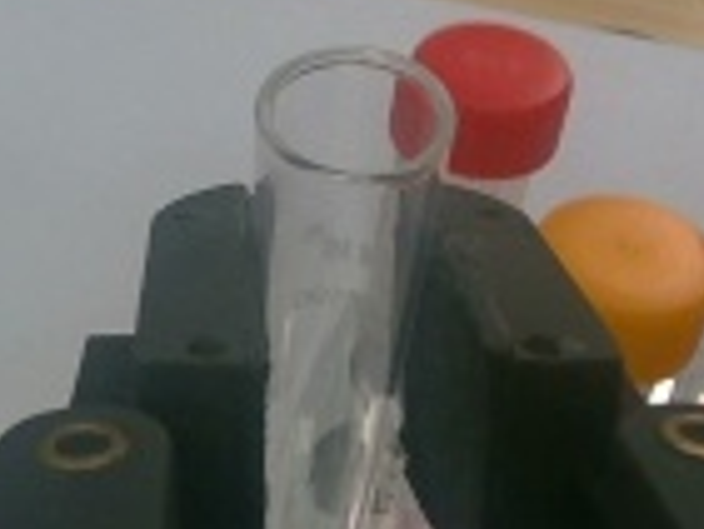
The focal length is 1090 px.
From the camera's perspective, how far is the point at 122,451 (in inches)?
2.82

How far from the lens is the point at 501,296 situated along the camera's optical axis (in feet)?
0.288

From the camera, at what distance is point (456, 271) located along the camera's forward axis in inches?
3.67

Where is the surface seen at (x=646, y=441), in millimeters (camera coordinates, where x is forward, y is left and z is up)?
(76, -20, -12)

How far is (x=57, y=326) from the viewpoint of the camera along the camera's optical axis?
0.287 metres

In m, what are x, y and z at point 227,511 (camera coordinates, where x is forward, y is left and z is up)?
(0.079, 0.009, -0.018)

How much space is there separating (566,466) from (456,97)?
0.067 m

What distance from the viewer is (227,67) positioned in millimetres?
391

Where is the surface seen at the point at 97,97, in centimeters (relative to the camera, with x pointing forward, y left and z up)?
(37.4, 8.9, 5.8)

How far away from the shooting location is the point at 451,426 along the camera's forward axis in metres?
0.087

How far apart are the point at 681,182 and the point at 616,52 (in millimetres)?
78

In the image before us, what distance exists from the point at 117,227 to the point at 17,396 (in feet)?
0.232

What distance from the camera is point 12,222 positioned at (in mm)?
321

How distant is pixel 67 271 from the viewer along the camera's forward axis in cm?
30.5

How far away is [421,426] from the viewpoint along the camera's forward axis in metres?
0.094

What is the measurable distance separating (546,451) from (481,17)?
0.359 meters

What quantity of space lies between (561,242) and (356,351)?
37 mm

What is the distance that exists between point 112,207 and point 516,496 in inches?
10.37
